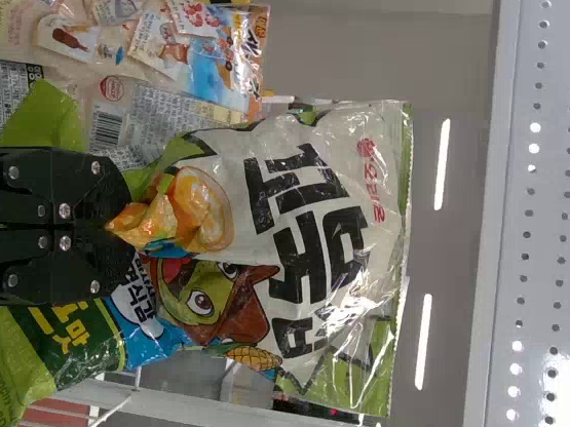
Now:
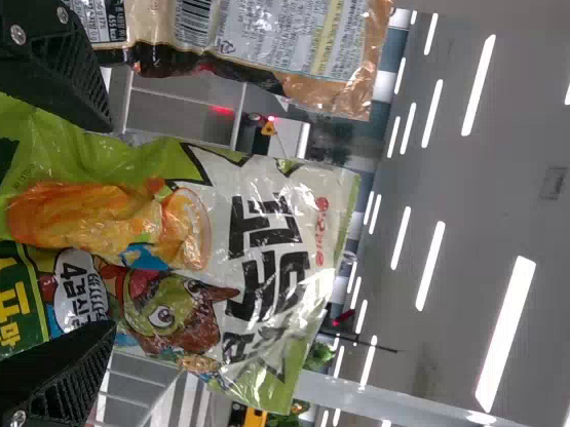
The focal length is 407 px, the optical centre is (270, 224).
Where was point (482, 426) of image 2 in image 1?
out of view
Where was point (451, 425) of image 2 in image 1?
out of view
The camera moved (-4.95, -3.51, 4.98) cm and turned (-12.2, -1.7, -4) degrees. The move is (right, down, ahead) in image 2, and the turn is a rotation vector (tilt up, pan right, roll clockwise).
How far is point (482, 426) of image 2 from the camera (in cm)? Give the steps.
Same point in image 1: out of view, so can't triangulate
Depth ~ 26.1 cm
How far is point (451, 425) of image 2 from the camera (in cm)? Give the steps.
Same point in image 1: out of view, so can't triangulate
Depth ~ 26.3 cm
